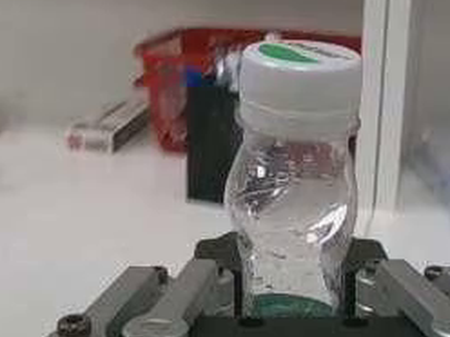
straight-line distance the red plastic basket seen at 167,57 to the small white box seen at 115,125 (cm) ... 12.3
